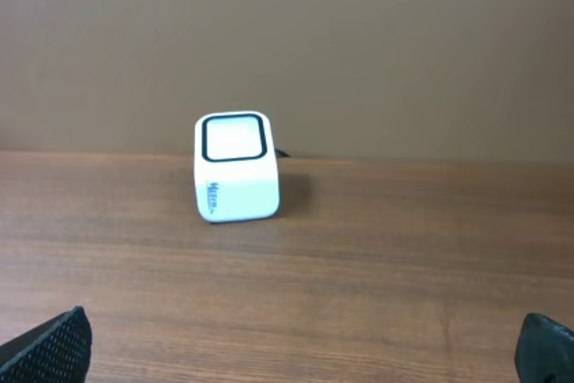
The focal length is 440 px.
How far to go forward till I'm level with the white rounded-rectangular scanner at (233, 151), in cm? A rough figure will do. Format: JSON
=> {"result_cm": 39}
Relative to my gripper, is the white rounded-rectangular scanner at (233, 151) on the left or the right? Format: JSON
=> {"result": "left"}
